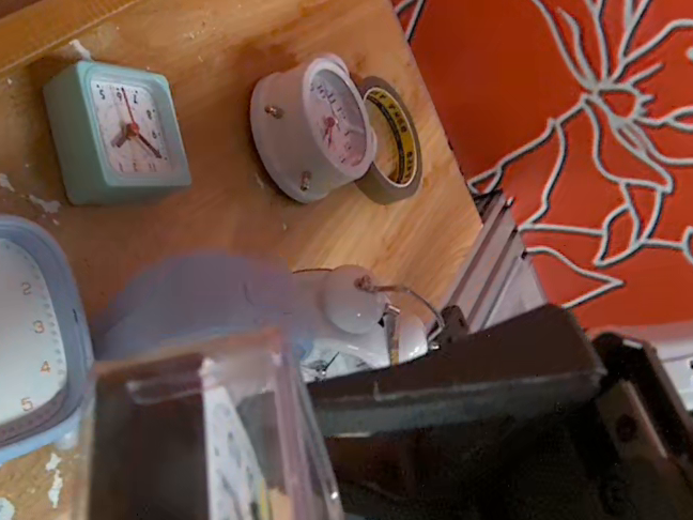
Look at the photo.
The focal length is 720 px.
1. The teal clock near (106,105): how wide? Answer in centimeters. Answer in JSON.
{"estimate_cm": 6.6}
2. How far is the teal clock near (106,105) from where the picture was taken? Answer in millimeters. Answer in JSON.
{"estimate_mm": 362}
